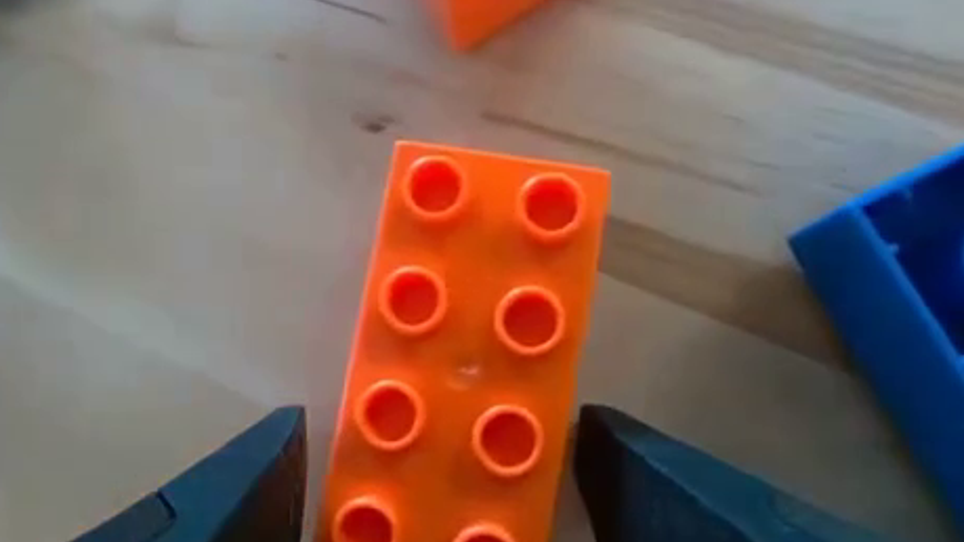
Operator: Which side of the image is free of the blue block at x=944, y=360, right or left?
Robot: Left
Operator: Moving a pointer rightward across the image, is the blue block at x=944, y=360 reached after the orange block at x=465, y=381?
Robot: Yes
